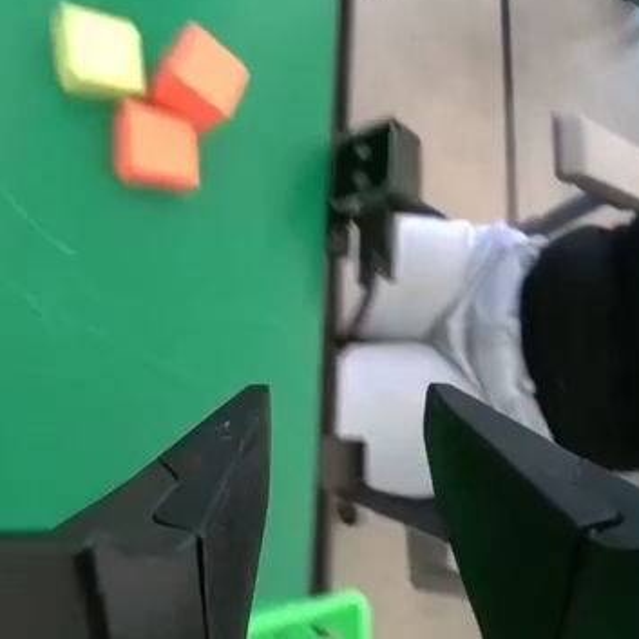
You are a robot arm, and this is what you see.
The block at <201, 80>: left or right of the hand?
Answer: Left.
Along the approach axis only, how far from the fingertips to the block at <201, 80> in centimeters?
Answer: 16.8cm.
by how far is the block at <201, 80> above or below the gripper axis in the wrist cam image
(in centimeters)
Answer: 6.6cm up.
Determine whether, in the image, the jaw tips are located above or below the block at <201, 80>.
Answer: Below.
